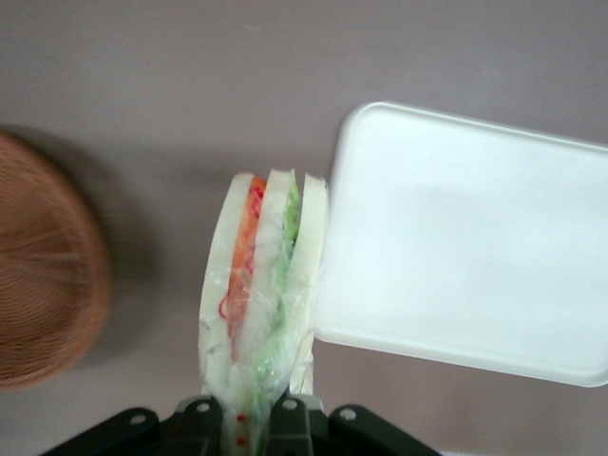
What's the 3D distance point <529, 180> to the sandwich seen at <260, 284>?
35.4 centimeters.
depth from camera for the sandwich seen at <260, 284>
13.3 centimeters.
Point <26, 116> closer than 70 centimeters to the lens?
Yes.
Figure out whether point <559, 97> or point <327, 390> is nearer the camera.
Point <559, 97>.
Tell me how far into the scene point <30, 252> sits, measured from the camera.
40.4 centimeters.
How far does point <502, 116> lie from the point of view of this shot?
36.1 centimeters.
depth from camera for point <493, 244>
39.7 centimeters.
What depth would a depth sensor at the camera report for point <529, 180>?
37.7 centimeters.
